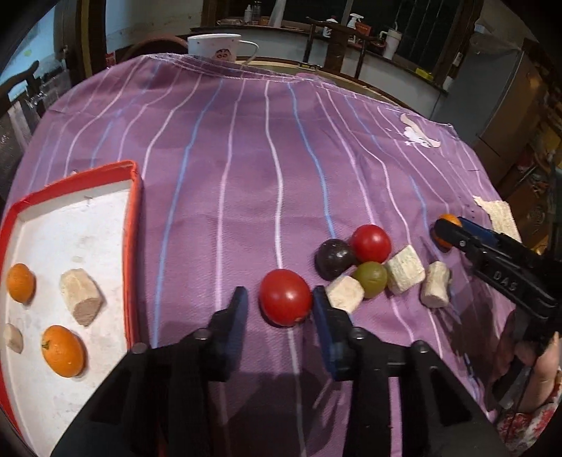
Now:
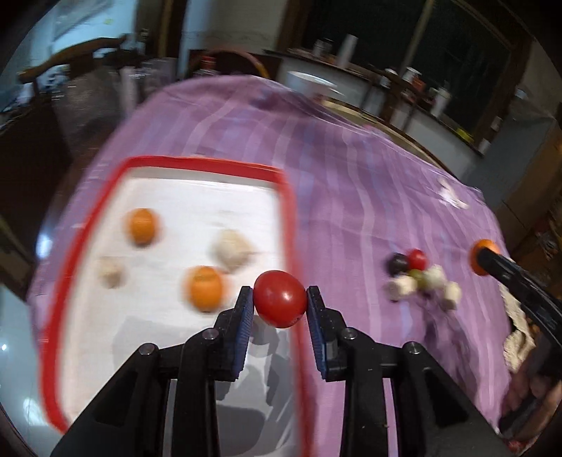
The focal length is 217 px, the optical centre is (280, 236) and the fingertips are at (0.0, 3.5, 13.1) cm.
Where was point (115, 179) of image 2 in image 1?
[4, 233]
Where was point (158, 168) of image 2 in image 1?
[35, 205]
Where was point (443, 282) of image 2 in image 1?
[415, 273]
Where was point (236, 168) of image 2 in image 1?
[93, 177]
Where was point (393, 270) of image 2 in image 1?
[331, 272]
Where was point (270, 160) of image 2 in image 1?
[145, 149]
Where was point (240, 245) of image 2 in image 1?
[72, 294]
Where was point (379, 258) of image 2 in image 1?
[308, 252]
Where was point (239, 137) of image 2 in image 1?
[114, 134]
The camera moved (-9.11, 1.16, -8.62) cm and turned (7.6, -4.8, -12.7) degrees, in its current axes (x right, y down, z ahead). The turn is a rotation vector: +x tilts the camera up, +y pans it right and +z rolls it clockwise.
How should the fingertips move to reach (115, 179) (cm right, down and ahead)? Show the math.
In image 1: (4, 233)
Lens distortion: too large to triangulate
Depth ≈ 19.0 cm
Right of the camera ≈ -19.1 cm
Down from the camera ≈ -6.6 cm
From the fingertips = (right, down, depth) − fingertips = (-19.1, -6.6, 19.0) − (0.0, 3.5, 13.1) = (-19.1, -10.1, 5.9) cm
Between the fingers? no
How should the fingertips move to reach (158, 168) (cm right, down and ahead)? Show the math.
In image 1: (35, 205)
Lens distortion: too large to triangulate
Depth ≈ 22.7 cm
Right of the camera ≈ -15.0 cm
Down from the camera ≈ -8.4 cm
From the fingertips = (right, down, depth) − fingertips = (-15.0, -8.4, 22.7) − (0.0, 3.5, 13.1) = (-15.0, -11.9, 9.6) cm
Between the fingers? no
